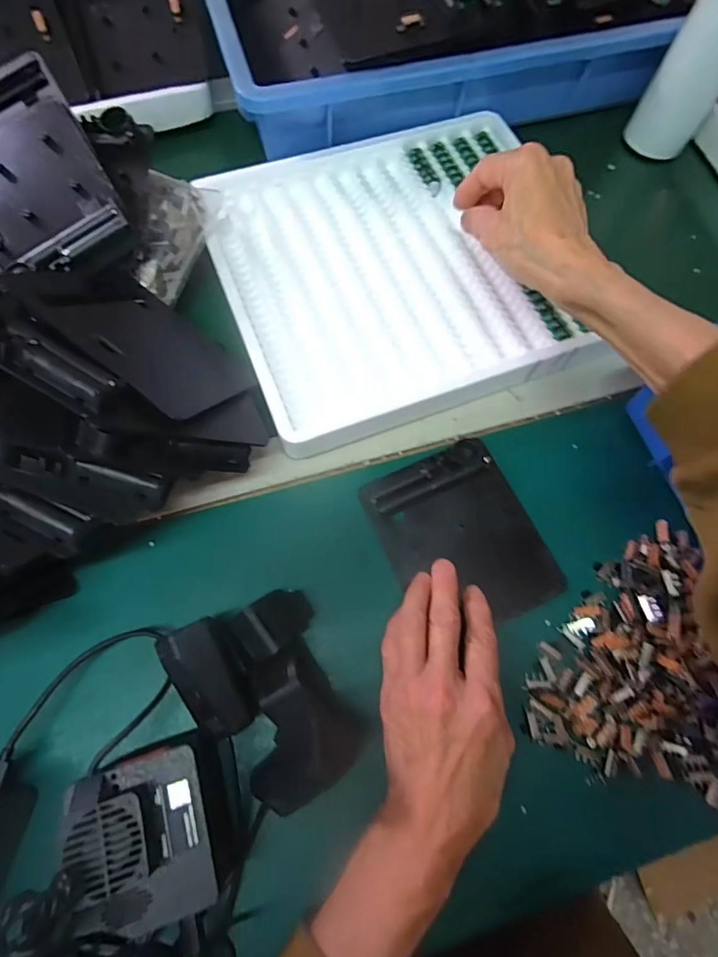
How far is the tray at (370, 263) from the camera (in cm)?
39.7
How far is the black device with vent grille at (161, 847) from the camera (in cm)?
24.9
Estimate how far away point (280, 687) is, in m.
0.249
